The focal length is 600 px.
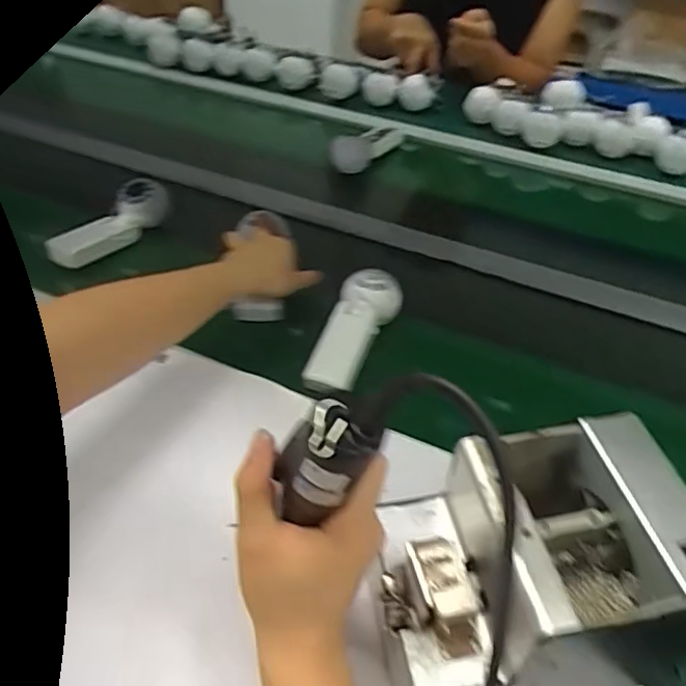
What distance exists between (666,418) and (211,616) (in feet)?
1.695

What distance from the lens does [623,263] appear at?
1013 millimetres

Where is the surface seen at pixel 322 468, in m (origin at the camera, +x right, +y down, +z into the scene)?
(-0.010, 0.058, 0.278)

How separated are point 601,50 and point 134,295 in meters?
2.393

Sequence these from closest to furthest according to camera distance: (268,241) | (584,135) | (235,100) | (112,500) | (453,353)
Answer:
(112,500) → (453,353) → (268,241) → (584,135) → (235,100)

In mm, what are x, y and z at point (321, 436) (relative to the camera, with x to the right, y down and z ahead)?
(-10, 42, 269)

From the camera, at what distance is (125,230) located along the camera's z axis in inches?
31.84

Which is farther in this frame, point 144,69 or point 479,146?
point 144,69

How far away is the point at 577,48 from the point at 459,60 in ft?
4.675

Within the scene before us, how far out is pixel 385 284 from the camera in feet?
2.248

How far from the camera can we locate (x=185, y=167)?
100.5cm

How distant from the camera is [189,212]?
1.005 m

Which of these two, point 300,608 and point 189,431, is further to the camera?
point 189,431

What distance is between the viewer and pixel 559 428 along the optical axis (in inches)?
15.54

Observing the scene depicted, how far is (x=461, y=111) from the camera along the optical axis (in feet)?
3.921

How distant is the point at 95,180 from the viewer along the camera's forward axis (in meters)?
1.117

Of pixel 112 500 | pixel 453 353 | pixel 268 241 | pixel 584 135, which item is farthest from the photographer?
pixel 584 135

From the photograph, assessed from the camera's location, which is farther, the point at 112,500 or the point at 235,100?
the point at 235,100

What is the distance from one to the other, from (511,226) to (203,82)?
0.844 meters

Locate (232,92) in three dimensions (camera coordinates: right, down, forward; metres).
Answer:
(-0.256, -0.582, 1.400)

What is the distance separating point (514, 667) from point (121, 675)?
26.5 centimetres

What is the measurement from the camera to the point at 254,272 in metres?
0.647

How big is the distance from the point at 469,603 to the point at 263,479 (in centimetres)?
14.1
